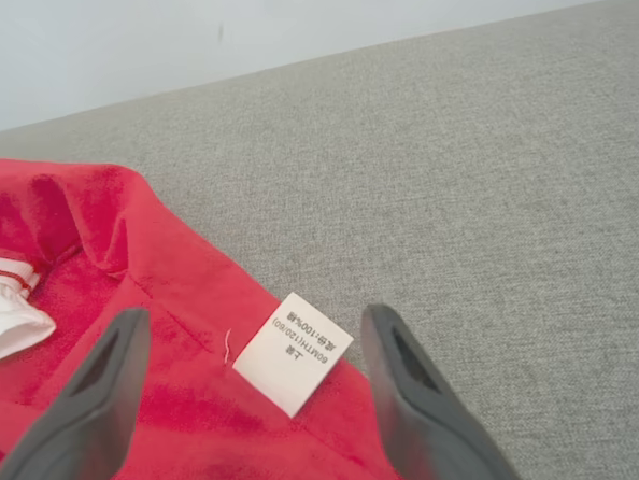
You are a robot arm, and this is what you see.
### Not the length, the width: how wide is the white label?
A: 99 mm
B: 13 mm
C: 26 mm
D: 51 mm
C

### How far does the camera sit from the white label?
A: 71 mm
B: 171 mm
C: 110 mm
B

